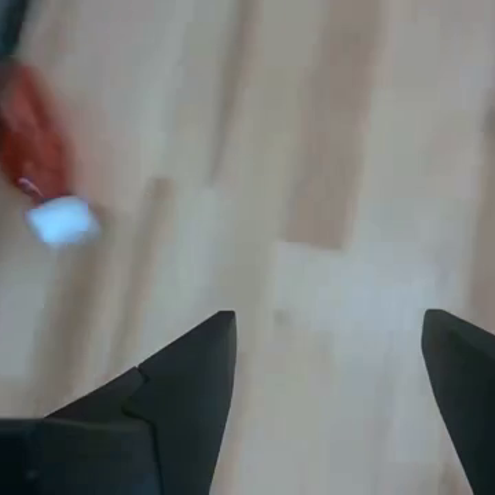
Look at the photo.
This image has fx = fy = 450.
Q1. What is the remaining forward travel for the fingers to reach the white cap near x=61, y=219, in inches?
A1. Something like 6.7in.

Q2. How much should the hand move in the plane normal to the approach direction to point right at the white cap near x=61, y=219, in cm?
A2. It's 15.2cm left and 2.5cm down.

